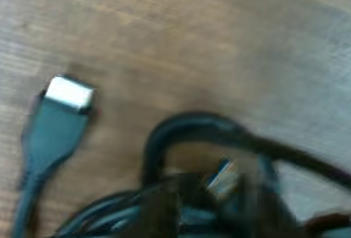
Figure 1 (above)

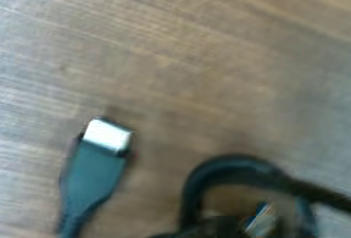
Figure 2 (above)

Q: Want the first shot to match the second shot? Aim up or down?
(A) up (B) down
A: A
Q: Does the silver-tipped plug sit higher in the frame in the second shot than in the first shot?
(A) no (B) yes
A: A
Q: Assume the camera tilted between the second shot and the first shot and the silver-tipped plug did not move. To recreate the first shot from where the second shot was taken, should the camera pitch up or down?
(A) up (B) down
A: B
